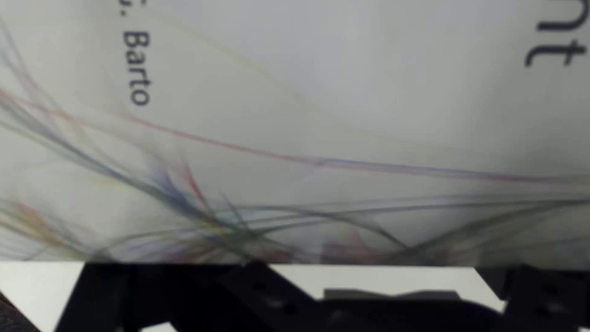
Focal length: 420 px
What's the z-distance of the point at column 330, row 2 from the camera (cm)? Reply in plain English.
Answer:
It's about 7.3 centimeters away.
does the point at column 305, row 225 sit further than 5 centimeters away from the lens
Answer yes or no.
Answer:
yes
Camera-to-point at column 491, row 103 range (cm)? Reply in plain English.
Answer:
I'd say 8.6 centimeters.
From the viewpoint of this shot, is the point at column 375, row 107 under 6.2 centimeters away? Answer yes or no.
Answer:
no
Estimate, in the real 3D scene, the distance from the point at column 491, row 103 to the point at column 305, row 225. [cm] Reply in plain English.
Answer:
4.6 centimeters
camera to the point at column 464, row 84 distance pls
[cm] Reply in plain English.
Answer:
Close to 8.4 centimeters.
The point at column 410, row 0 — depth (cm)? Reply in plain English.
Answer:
About 7.4 centimeters.
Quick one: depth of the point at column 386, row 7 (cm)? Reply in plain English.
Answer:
Looks like 7.5 centimeters.
